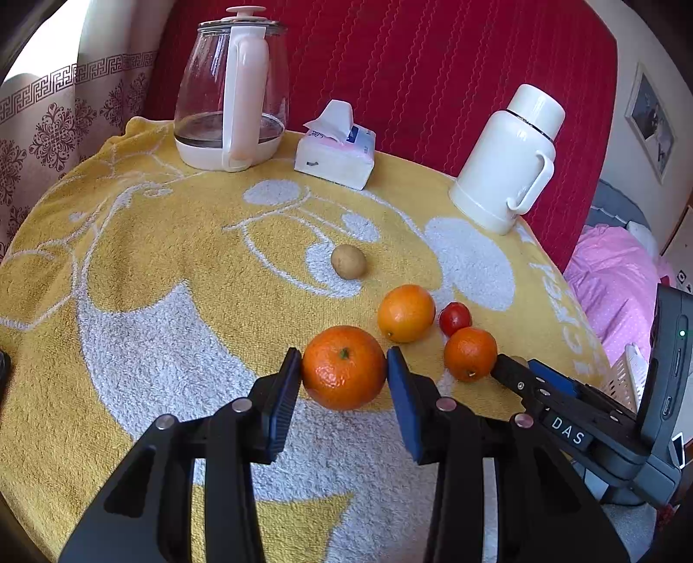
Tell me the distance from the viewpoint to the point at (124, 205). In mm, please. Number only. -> 177
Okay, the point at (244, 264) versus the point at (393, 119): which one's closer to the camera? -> point at (244, 264)
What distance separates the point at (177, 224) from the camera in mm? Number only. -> 190
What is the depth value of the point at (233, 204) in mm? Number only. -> 227
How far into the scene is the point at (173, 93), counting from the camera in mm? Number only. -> 515
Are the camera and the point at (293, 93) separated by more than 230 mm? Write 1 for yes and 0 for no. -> 1
